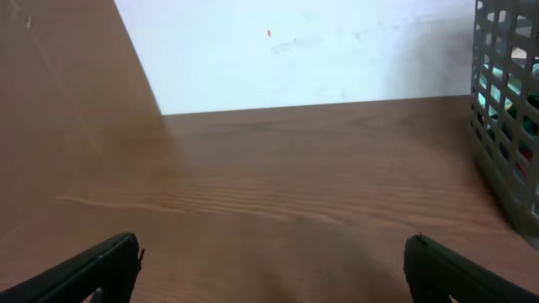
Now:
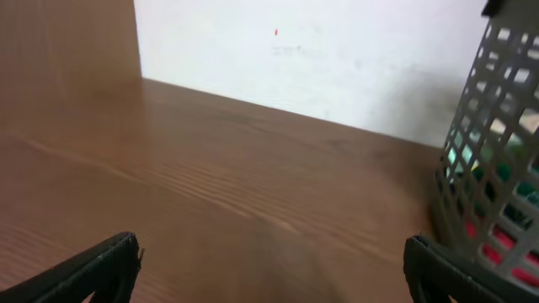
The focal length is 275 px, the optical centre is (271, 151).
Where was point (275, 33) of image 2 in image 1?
[268, 33]
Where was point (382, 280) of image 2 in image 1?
hidden
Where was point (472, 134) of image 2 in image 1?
[494, 71]
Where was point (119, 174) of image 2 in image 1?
[161, 209]
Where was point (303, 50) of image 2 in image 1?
[300, 41]
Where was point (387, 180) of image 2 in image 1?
[422, 144]
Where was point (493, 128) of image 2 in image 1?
[514, 57]
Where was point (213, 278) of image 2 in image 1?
[265, 285]
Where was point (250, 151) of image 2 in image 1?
[275, 155]
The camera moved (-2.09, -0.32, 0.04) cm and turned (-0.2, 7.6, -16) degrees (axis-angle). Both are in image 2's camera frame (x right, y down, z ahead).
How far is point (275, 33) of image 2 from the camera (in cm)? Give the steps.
Match in image 1: (268, 33)
Lens distortion: small
Without the rotation = (268, 33) rotated by (0.2, -7.6, 16) degrees = (265, 30)
Shift in x = 265 - 275 = -10 px
Pixels from centre = 265 - 271 = -6 px
Depth = (focal length · move right - pixels from centre · move ahead) / shift = (275 · (-2.09) - (-6) · 0.04) / (-10) = (-574.75 - (-0.24)) / (-10) = -574.51 / (-10) = 57.5 cm
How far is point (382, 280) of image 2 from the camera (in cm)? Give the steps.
Match in image 1: hidden, so can't triangulate
Depth by eye ≈ 28.8 cm
